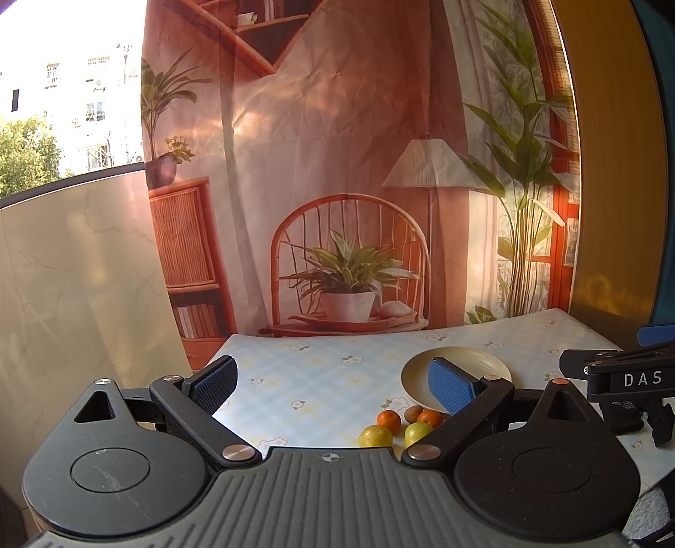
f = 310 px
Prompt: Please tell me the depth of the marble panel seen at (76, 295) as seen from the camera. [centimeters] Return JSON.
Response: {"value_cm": 74.6}

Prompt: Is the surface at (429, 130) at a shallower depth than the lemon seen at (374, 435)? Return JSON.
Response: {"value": false}

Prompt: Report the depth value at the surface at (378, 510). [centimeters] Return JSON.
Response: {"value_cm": 4.4}

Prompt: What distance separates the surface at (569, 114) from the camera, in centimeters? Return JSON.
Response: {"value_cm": 59.7}

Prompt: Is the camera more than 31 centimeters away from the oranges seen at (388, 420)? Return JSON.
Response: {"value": true}

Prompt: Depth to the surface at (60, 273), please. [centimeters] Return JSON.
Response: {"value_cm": 69.1}

